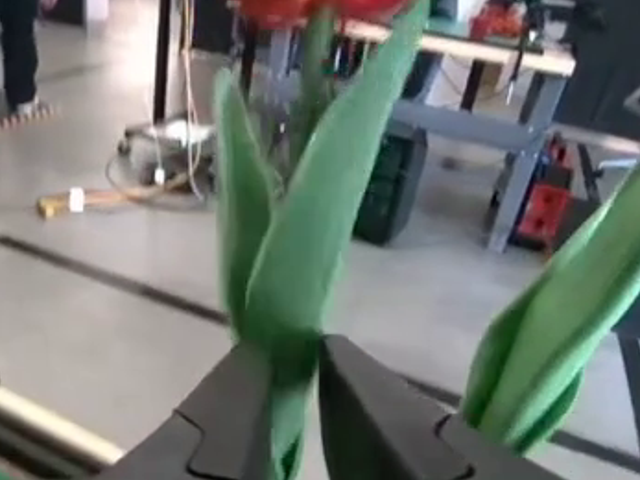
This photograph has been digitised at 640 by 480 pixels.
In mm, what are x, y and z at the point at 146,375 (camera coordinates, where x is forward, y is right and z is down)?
(1772, -536, 419)

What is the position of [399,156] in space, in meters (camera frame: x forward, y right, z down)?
(2.725, 0.337, -0.368)

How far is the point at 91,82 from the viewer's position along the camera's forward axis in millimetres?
4592

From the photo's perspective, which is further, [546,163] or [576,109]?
[576,109]

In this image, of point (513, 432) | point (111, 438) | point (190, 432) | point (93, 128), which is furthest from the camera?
point (93, 128)

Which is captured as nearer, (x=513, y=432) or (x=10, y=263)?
(x=513, y=432)

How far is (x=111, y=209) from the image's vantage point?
9.035 feet

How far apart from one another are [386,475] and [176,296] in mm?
2209

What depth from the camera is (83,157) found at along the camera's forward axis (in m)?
3.271

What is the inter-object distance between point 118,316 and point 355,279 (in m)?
0.963

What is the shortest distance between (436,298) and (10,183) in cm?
207.7

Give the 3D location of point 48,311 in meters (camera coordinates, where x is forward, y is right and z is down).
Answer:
(1.956, -0.942, 0.246)

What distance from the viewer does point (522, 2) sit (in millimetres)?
2748

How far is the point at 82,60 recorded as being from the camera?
16.496 feet

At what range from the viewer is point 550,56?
8.104 ft

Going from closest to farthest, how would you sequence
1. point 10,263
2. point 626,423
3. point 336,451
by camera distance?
point 336,451 < point 626,423 < point 10,263

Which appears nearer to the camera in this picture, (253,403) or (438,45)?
(253,403)

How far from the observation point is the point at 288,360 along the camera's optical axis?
10.8cm

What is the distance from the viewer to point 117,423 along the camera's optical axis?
1.566 metres

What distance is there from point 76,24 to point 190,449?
6.487m

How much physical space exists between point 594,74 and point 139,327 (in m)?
2.951

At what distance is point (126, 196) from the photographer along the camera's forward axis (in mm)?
2906

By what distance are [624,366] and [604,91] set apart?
6.470 feet
